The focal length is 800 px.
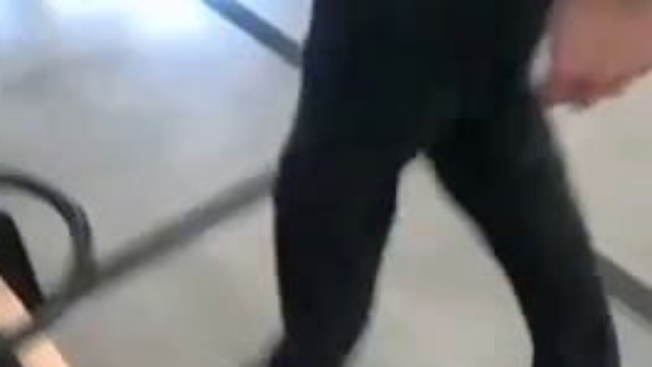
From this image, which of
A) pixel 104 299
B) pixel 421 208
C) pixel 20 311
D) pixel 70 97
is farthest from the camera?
pixel 70 97

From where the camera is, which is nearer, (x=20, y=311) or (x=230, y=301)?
(x=20, y=311)

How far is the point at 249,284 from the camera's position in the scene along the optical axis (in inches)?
62.88

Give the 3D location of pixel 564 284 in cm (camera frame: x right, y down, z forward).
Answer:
(32.6, 14.2, 115.7)

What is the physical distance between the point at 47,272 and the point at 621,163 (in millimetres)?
1291

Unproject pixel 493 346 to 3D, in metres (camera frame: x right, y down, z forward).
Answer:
(0.306, 0.303, 1.520)

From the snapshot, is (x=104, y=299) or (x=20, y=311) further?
(x=104, y=299)

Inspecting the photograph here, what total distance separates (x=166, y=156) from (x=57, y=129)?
30.6 centimetres

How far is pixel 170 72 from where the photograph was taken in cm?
216.4

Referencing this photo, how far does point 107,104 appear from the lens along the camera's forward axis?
6.744 ft

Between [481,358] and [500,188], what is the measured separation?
555mm

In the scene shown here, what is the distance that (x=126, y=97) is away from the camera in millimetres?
2076

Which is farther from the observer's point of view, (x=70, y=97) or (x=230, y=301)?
(x=70, y=97)

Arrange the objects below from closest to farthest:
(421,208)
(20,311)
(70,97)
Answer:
(20,311), (421,208), (70,97)

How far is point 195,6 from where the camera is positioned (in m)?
2.42

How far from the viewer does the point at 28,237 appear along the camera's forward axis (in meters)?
1.68

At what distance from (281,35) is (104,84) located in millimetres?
514

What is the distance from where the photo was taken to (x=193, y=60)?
2206 millimetres

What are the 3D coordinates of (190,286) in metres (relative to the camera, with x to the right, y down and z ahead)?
(-0.274, 0.207, 1.586)

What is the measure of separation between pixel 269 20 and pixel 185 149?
1.966 ft

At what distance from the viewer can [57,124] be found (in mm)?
1989

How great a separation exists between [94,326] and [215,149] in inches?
22.98

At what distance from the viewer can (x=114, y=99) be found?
2.07m
